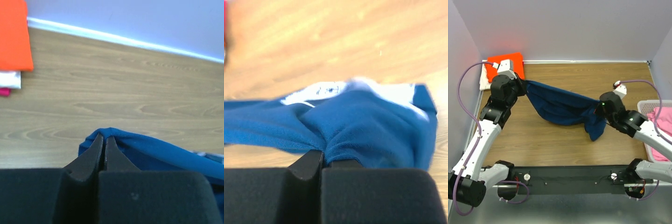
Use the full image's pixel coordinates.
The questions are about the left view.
depth excess of point [158, 71] over point [9, 37]: 0.211 meters
depth excess of point [208, 83] over the table at [140, 93]: 0.136 meters
depth excess of point [139, 107] over point [90, 169]: 0.453 meters
depth excess of point [58, 66] over point [26, 59]: 0.078 meters
